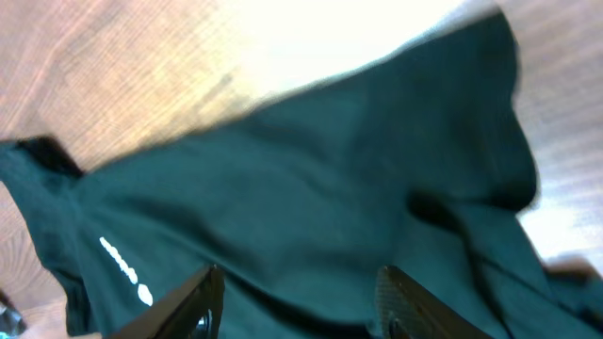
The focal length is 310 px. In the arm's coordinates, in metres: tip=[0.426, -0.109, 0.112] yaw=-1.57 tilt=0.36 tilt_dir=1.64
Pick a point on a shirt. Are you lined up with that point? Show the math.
Shirt: at (330, 169)
Where the gripper would land: (364, 149)
Offset right in the picture ≈ -0.021 m
Offset up in the picture ≈ -0.019 m
Picture right, in the arm's axes = (cos(yaw), sin(yaw)) = (cos(-1.57), sin(-1.57)) = (0.001, -1.000)
Picture up, in the arm's axes = (-sin(yaw), cos(yaw)) = (1.000, 0.001)
Move = offset right * picture right + offset up * picture up = -0.021 * (0.001, -1.000) + (-0.019) * (1.000, 0.001) = (-0.019, 0.021) m
New position = tip + move = (0.426, -0.109) + (-0.019, 0.021) = (0.407, -0.088) m
Length of the move = sqrt((-0.019)^2 + 0.021^2) = 0.028 m
Lined up (within 0.02 m)? 0.028 >= 0.02, so no
